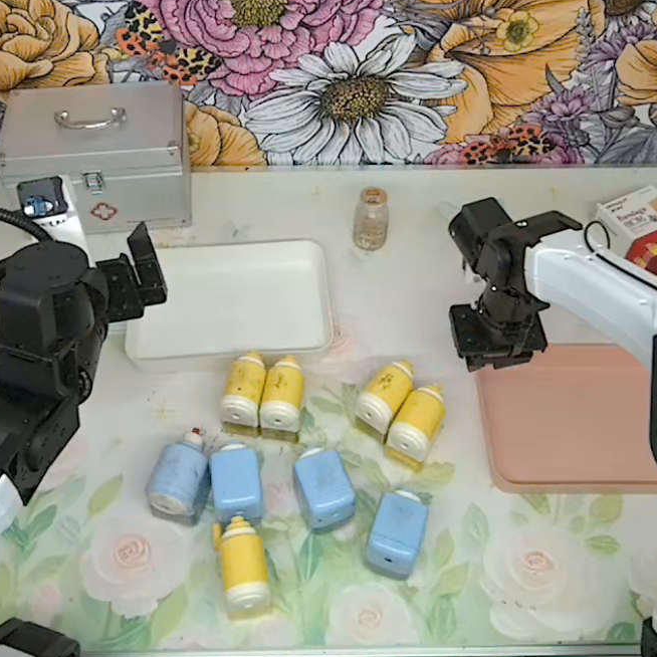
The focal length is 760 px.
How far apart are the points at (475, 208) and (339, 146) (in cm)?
45.7
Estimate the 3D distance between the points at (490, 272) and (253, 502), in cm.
35.6
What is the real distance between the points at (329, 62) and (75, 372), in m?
0.693
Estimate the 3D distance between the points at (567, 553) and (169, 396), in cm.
50.9
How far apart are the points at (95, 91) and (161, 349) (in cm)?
41.1
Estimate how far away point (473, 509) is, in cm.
88.9
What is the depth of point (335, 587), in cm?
83.3
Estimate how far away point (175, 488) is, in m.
0.820
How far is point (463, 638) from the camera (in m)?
0.801
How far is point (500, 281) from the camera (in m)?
0.755
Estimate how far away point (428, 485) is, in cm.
90.7
